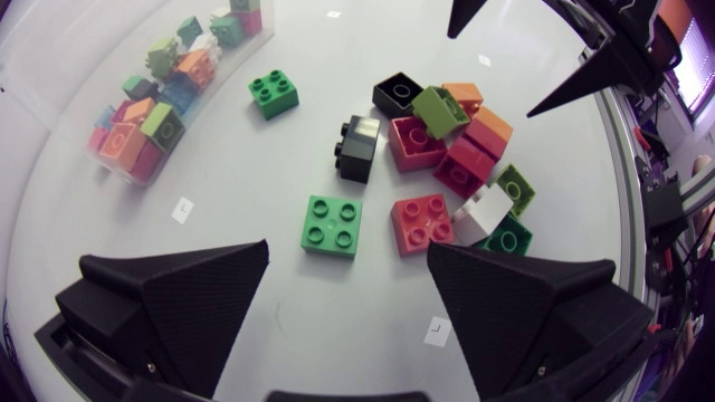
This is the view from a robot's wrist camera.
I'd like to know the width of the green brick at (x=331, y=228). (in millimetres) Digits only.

31

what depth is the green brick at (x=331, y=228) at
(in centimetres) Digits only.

14.1

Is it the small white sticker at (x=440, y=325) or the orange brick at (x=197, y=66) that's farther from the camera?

orange brick

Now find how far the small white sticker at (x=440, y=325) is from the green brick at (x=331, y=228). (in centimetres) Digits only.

9.4

